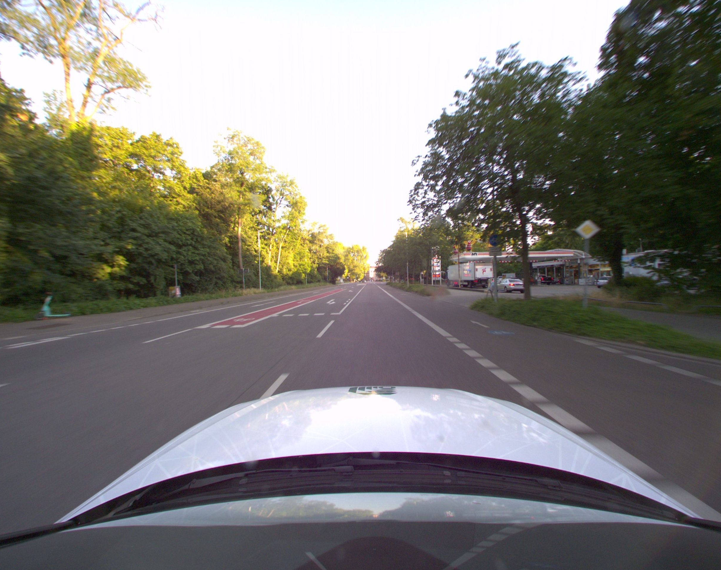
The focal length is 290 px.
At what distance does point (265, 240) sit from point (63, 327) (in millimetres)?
37672

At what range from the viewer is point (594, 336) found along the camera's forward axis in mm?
6978

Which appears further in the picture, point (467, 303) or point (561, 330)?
point (467, 303)

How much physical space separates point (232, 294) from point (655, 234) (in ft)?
111

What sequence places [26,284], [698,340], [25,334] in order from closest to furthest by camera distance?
[698,340], [25,334], [26,284]

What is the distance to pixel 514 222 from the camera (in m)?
11.3

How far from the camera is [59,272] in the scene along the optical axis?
52.9ft

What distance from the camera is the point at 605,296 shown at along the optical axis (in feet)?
50.8

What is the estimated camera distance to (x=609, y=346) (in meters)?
6.27

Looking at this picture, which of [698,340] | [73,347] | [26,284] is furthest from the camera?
[26,284]

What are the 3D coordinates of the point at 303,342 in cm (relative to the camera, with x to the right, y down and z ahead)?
(-140, 140, 717)

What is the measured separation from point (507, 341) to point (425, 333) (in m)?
2.08

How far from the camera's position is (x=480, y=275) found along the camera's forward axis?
38.6 m

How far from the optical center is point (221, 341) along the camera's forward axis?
7.76 m

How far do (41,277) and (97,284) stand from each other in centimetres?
494

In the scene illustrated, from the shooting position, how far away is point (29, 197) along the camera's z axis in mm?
11759

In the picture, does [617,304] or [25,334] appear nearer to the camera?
[25,334]

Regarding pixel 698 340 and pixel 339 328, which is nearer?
pixel 698 340

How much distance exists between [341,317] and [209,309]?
37.9ft

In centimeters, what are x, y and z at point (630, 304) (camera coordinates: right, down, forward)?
(1243, 86, 1290)

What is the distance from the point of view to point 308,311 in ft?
47.5

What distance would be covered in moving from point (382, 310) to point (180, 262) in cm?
1810

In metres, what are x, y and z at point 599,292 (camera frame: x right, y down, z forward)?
(13.39, 0.41, 15.70)
